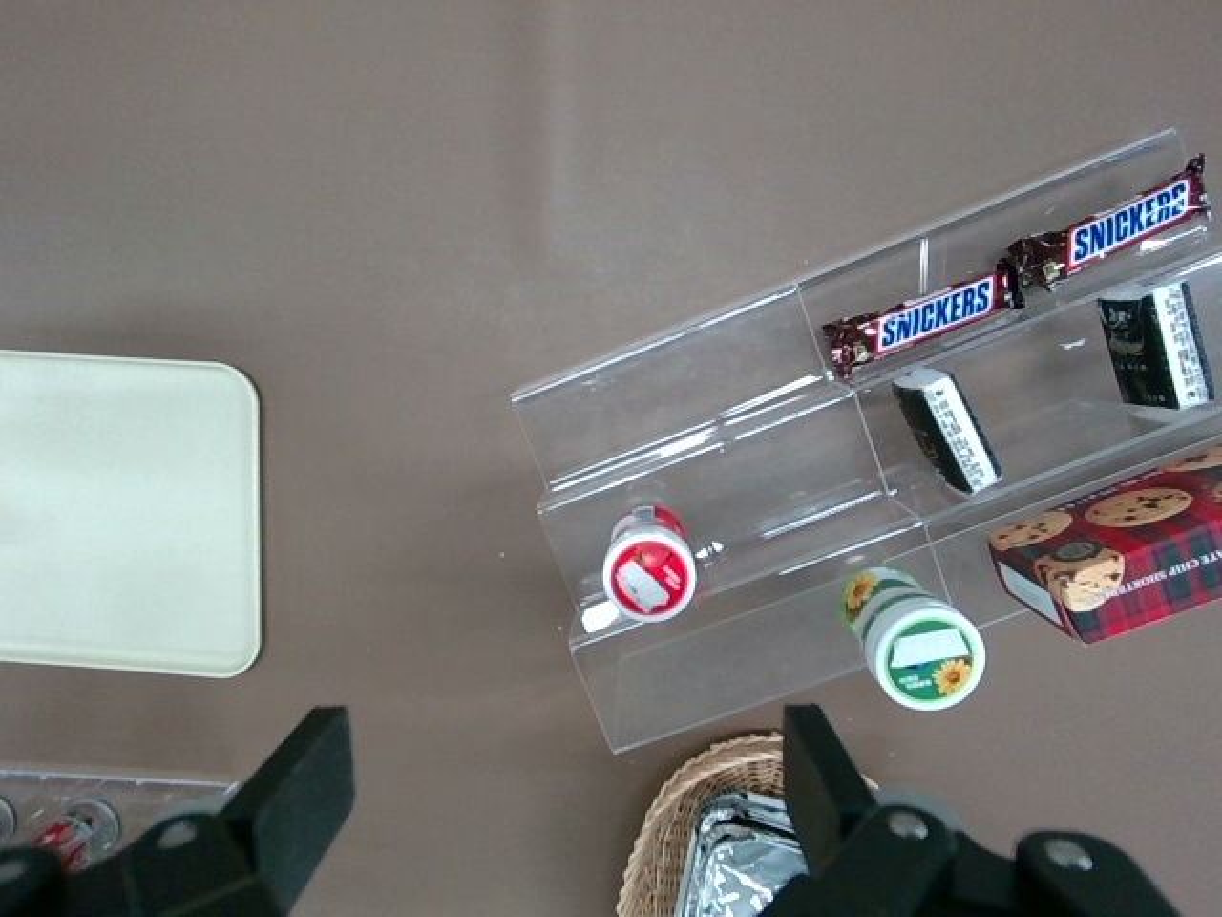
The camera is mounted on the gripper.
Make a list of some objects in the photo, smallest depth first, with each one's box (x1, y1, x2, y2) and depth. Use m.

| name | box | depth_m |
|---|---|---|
| white jar with green lid | [842, 567, 985, 711] | 0.345 |
| white bottle with red cap | [601, 504, 697, 623] | 0.393 |
| chocolate candy bar | [892, 369, 1001, 495] | 0.431 |
| chocolate candy bar | [823, 260, 1023, 378] | 0.482 |
| silver foil package | [674, 791, 806, 917] | 0.539 |
| clear plastic organizer | [512, 130, 1222, 751] | 0.566 |
| wicker basket | [617, 734, 783, 917] | 0.588 |

